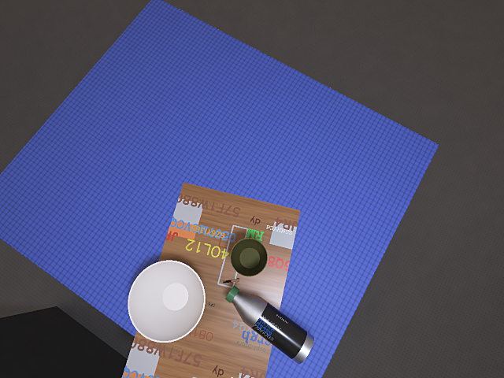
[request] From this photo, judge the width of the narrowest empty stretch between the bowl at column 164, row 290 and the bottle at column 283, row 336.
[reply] 4.0 centimetres
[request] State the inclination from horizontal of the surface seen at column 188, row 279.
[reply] 52°
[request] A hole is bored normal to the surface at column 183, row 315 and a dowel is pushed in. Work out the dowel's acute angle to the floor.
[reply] 40°
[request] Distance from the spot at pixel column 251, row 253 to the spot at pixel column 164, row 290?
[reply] 18.7 centimetres
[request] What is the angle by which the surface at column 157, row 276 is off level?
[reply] 54°
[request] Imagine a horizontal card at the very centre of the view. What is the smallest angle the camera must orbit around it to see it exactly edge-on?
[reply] 76°
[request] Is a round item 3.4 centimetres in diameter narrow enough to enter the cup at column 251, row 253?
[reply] yes
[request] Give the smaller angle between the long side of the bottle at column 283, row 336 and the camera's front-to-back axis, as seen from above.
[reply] 52°
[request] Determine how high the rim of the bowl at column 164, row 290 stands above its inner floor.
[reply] 6.0 centimetres
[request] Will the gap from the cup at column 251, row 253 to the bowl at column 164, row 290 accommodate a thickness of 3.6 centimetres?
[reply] yes
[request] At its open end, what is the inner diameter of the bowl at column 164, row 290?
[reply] 13.3 centimetres
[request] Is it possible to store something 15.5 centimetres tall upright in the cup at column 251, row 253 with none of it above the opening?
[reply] no
